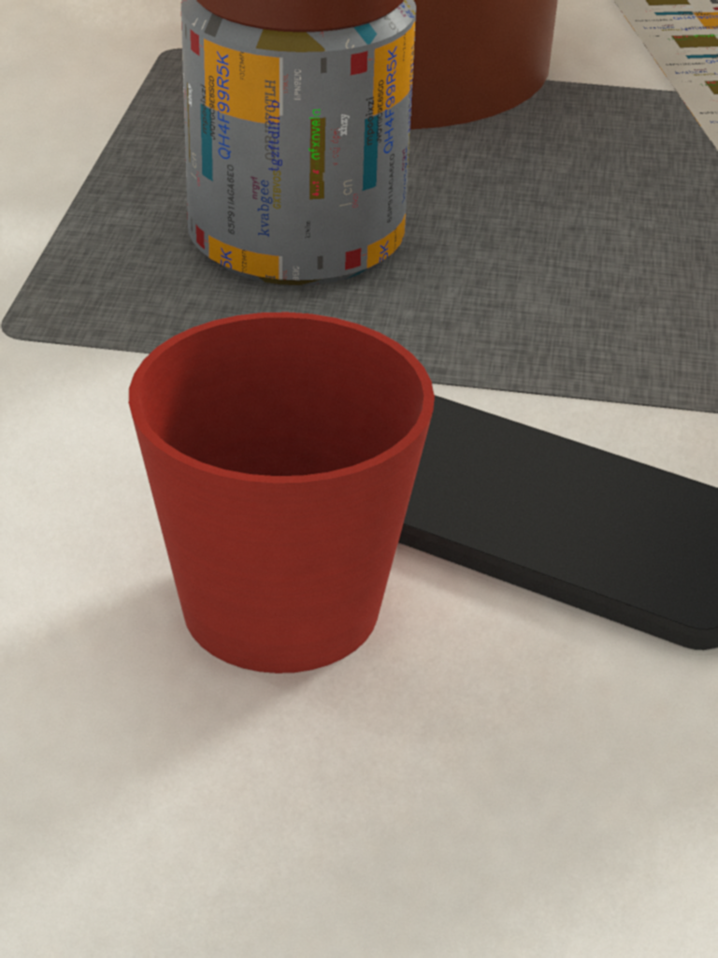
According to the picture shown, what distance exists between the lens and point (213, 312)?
2.237ft

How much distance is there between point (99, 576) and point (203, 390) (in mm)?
70

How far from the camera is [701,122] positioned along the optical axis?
0.83 metres

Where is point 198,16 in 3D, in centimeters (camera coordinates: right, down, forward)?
(-5.9, -16.9, 65.3)

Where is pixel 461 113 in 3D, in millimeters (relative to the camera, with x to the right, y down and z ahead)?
(47, -167, 818)

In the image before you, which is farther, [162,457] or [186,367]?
[186,367]

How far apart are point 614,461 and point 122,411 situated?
0.17 metres

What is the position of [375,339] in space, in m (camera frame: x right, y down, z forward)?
(0.005, -0.041, 0.524)

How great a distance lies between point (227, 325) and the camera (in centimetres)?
52.8

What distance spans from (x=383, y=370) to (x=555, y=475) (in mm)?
93

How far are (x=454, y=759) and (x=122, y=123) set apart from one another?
0.42 metres

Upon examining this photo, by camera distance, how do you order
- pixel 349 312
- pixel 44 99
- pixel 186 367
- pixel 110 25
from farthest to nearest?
pixel 110 25
pixel 44 99
pixel 349 312
pixel 186 367

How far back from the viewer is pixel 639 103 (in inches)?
33.25

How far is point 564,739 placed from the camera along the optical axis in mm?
504

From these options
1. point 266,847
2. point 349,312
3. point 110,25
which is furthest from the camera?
point 110,25

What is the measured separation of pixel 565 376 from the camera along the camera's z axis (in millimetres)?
653

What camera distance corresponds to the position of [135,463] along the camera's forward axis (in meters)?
0.60

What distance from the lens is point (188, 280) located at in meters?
0.70

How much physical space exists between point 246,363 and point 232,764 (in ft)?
0.40

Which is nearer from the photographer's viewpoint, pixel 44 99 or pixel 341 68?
pixel 341 68

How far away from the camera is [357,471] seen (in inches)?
18.53

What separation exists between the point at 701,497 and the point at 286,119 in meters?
0.21
